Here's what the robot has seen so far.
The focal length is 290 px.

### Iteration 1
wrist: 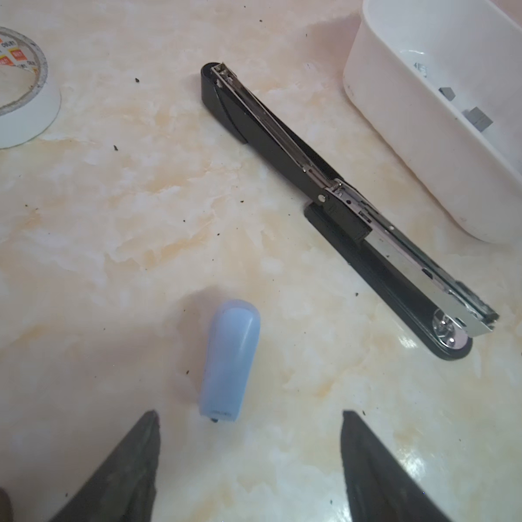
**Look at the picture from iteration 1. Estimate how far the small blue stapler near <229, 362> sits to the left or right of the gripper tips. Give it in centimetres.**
I'd say 0.8 centimeters to the left.


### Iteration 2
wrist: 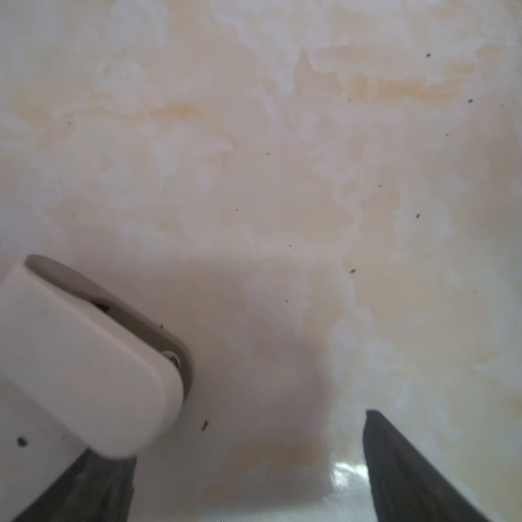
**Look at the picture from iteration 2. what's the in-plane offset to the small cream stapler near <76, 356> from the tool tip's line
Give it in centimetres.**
4.4 centimeters to the left and 3.2 centimeters up, then it's aligned.

